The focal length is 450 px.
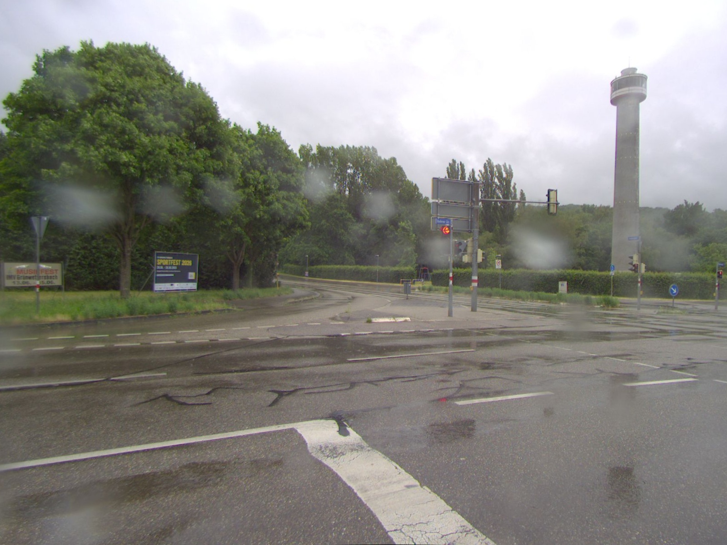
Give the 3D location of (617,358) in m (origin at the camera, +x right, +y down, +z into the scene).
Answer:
(4.71, 1.54, 8.00)

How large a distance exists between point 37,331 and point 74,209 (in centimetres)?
1182

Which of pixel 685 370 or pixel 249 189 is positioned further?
pixel 249 189

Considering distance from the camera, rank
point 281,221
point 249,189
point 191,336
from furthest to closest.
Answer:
point 281,221
point 249,189
point 191,336

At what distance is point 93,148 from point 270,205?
37.1 feet

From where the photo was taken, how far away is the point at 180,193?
20951 millimetres

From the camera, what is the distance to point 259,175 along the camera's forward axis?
2906 cm

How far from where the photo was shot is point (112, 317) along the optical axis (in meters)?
15.0

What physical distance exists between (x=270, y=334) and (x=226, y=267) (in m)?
33.4

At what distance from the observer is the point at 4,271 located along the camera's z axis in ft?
65.3

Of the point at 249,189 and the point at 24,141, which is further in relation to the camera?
the point at 249,189

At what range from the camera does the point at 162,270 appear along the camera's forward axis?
86.5 feet

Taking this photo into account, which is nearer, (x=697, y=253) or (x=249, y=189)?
(x=249, y=189)

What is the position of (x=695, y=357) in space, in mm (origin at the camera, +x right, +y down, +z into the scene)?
(6454, 1588, 8286)

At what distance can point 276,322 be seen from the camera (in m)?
13.8

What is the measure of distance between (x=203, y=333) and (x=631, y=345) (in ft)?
33.3

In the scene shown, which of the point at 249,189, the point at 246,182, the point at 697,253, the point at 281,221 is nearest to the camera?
the point at 249,189

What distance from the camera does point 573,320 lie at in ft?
50.6

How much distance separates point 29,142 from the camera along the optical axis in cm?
1816

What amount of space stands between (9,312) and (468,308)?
52.8ft

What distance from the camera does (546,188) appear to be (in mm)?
23005

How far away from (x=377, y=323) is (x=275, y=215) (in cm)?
1676

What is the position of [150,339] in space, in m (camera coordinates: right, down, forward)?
(-4.82, 1.46, 10.50)
